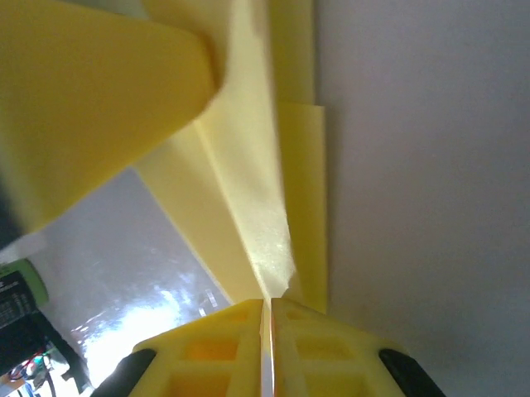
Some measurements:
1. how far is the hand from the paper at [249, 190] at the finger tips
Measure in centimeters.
about 4 centimetres
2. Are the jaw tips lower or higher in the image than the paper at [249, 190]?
lower
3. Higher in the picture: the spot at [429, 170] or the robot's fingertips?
the spot at [429, 170]
